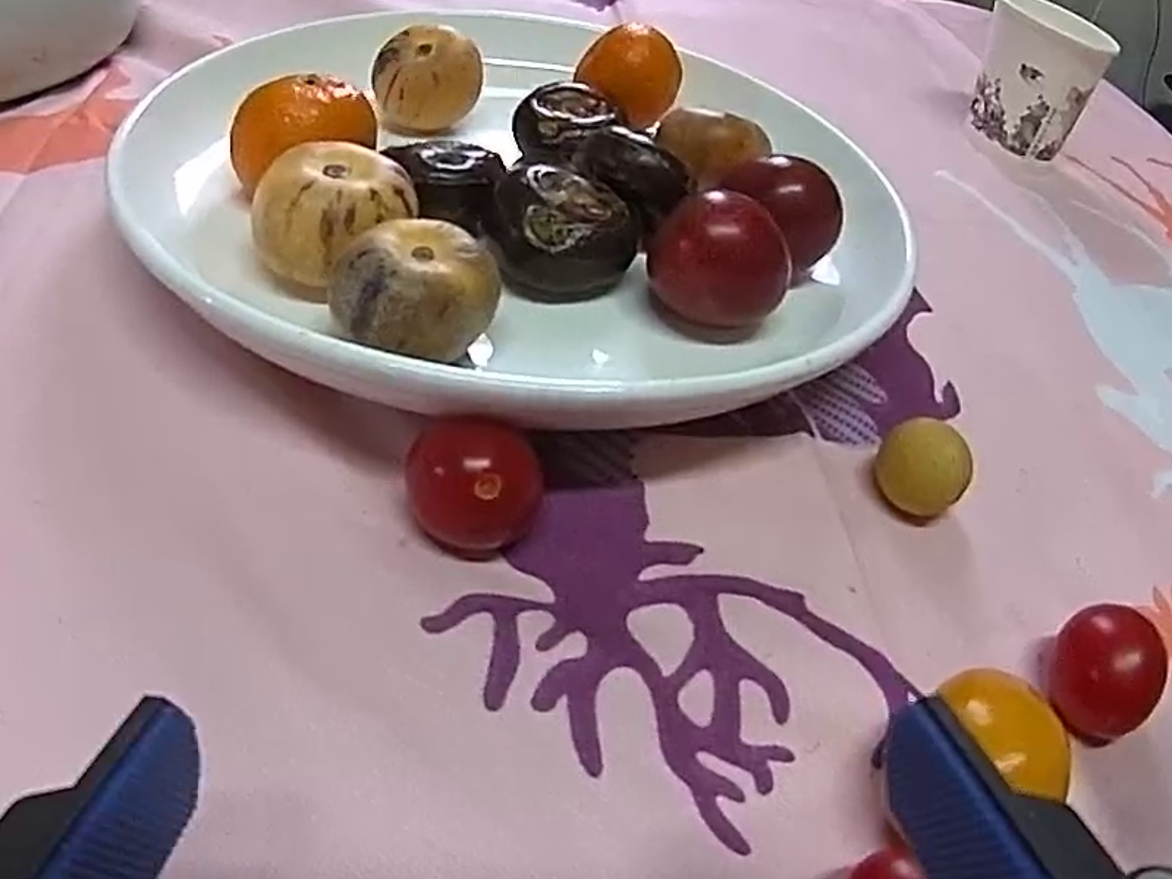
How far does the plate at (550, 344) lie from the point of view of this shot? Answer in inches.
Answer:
9
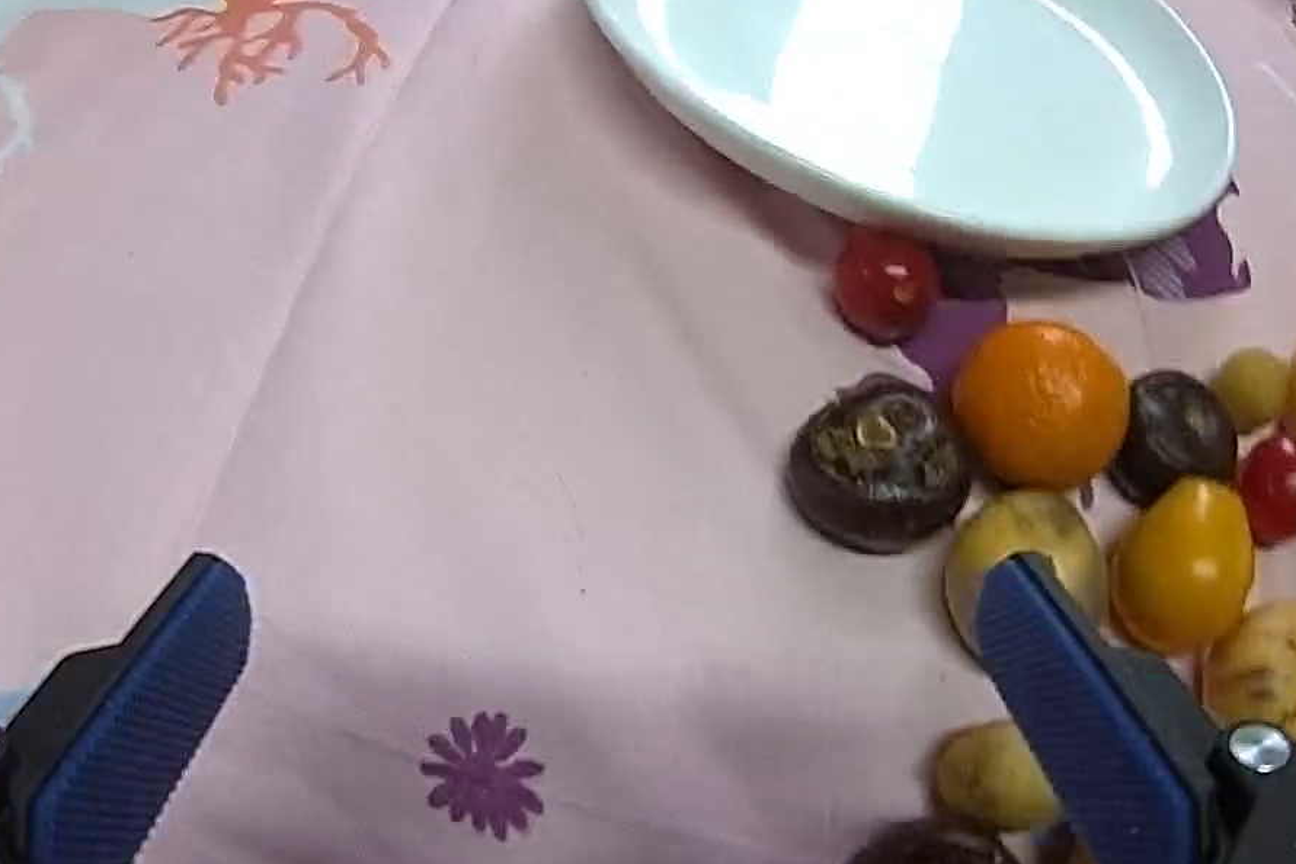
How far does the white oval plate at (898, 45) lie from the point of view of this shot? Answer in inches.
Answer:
13
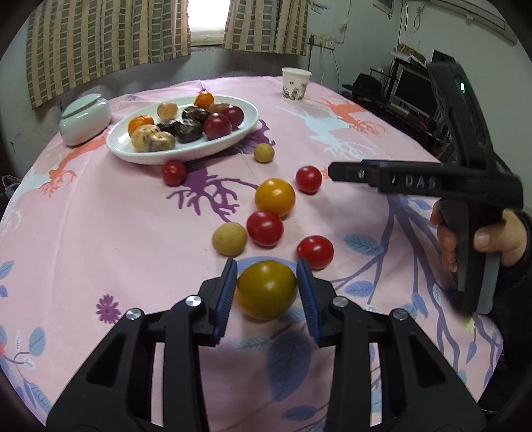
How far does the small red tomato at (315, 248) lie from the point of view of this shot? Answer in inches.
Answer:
6
